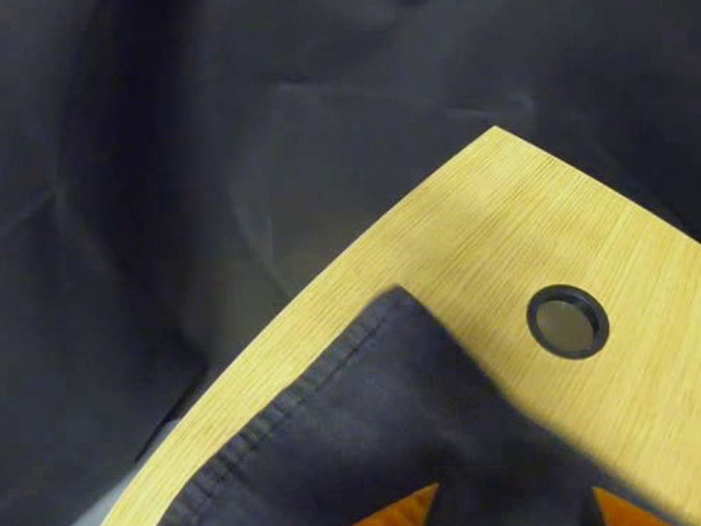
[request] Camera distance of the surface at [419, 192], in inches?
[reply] Looks like 14.4 in.
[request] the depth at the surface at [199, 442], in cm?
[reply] The surface at [199, 442] sits about 24.1 cm away.
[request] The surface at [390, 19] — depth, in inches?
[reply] Roughly 16.9 in.
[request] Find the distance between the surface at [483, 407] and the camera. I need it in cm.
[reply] Its depth is about 23.8 cm.
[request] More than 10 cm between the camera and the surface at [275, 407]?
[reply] yes
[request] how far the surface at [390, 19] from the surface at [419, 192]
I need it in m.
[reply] Around 0.239 m.
